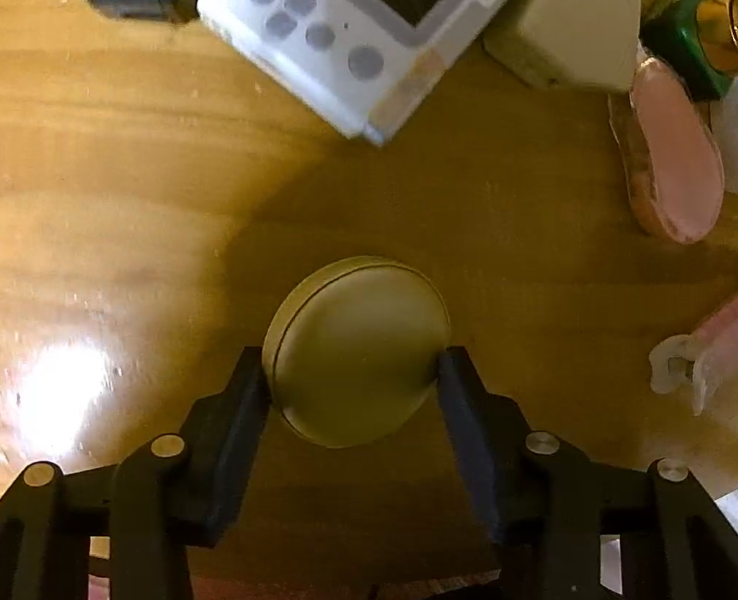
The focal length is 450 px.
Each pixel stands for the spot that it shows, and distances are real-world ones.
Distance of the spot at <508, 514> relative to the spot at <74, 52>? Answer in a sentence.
They're about 16.4 centimetres apart.

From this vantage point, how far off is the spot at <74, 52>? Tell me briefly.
Looks like 10.2 centimetres.

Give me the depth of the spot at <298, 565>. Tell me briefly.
Roughly 15.8 centimetres.

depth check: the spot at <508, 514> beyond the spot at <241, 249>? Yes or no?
No.

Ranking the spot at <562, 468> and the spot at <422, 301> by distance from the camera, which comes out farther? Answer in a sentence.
I think the spot at <422, 301>.

